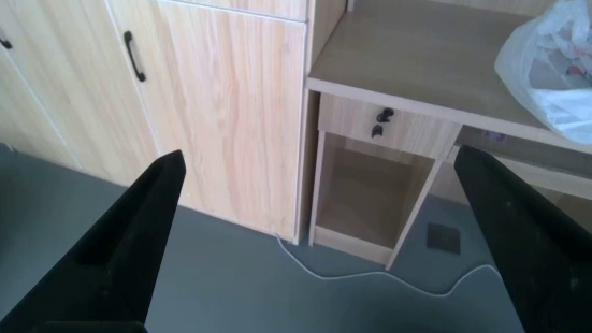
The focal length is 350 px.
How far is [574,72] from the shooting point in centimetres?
76.7

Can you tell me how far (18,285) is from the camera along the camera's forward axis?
3.415ft

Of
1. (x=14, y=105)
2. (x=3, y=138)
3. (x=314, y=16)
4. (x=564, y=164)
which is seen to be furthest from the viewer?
(x=3, y=138)

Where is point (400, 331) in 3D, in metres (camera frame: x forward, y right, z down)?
(1.037, 0.307, 0.489)

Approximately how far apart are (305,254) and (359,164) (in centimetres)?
37.6

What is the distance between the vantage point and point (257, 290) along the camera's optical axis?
1091 mm

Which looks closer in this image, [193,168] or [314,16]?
[314,16]

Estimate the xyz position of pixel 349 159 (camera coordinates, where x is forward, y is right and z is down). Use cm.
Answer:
(130.1, 19.5, -2.3)

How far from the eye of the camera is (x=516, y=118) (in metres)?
0.665

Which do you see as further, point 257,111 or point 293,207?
point 293,207

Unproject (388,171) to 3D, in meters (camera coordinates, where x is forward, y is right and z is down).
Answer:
(1.276, 0.330, 0.020)

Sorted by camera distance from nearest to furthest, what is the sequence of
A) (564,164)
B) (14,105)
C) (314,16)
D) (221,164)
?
(314,16) < (564,164) < (221,164) < (14,105)

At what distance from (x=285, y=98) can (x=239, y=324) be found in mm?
680

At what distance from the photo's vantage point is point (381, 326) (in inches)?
41.05

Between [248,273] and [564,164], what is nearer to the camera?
[564,164]

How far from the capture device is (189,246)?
3.830ft

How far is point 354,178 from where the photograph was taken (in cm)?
125.1

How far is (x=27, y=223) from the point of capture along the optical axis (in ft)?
3.827

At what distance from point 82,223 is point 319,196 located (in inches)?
32.28

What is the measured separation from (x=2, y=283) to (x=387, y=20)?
1.346m

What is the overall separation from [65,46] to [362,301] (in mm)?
1079

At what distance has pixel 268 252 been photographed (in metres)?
1.172

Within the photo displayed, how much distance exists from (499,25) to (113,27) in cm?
91.5
